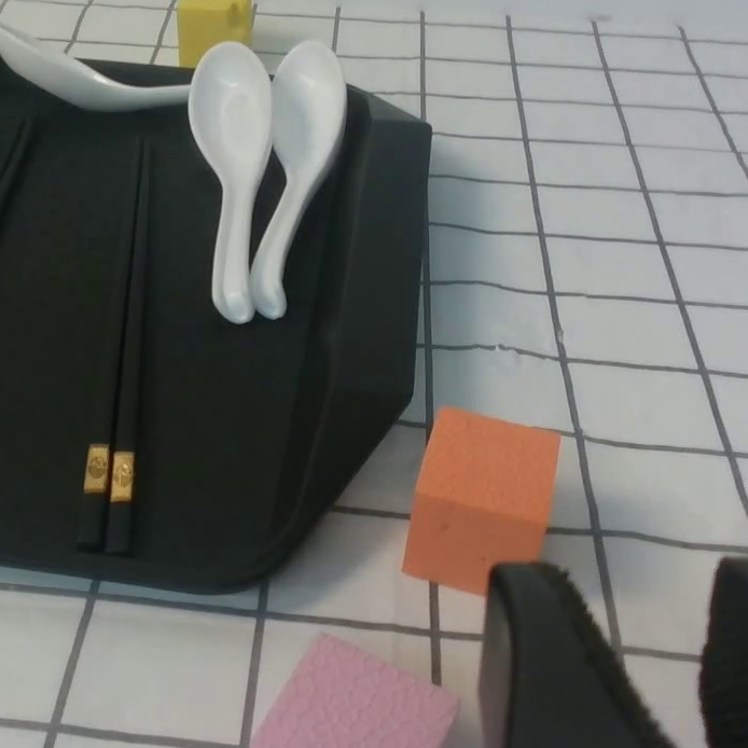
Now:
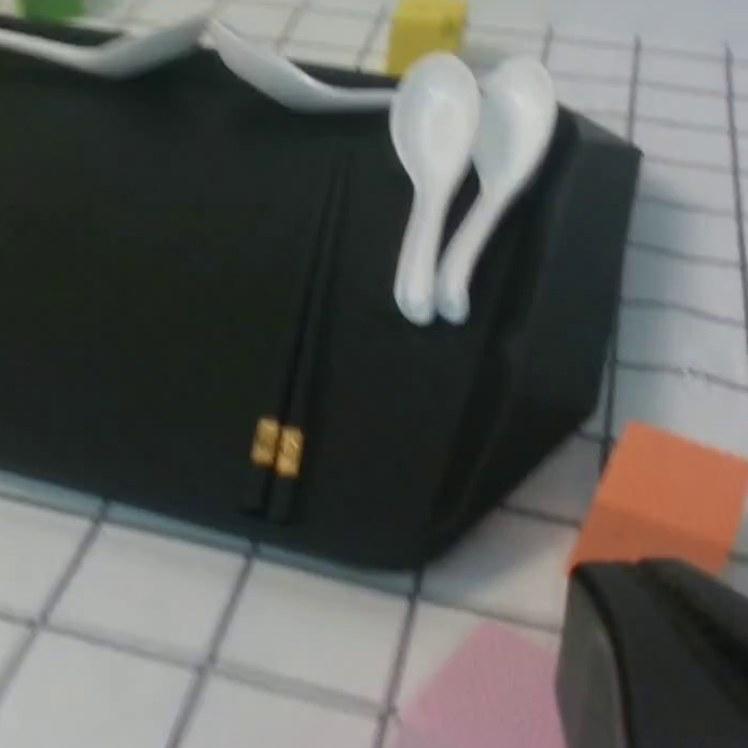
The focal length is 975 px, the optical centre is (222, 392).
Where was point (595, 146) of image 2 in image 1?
[387, 125]
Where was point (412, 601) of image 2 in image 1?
[259, 621]
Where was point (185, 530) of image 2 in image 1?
[21, 578]
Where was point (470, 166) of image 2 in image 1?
[272, 156]
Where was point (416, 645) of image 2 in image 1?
[264, 667]
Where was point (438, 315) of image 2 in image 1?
[257, 313]
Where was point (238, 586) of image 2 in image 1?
[81, 631]
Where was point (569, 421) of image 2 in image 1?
[391, 412]
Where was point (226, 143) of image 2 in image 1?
[27, 154]
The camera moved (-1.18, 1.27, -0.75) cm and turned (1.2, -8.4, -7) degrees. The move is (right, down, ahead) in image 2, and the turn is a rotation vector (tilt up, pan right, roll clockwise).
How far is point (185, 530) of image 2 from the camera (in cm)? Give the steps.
Same point in image 1: (21, 578)
Lens distortion: small
With the camera's turn undone = (21, 578) rotated by (-1.2, 8.4, 7) degrees = (144, 578)
Disparity in y = 578 - 530 = 48 px
Pixels from centre = 578 - 392 = 186 px
Depth = (focal length * move down - pixels from centre * move ahead) / disparity = (975 * 1.27 - 186 * (-0.75)) / 48 = (1238.25 - (-139.5)) / 48 = 1377.75 / 48 = 28.7 cm
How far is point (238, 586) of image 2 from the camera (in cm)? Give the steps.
Same point in image 1: (81, 631)
Lens distortion: small
With the camera's turn undone = (81, 631) rotated by (-1.2, 8.4, 7) degrees = (195, 639)
Disparity in y = 639 - 586 = 53 px
Pixels from centre = 639 - 392 = 247 px
Depth = (focal length * move down - pixels from centre * move ahead) / disparity = (975 * 1.27 - 247 * (-0.75)) / 53 = (1238.25 - (-185.25)) / 53 = 1423.5 / 53 = 26.9 cm
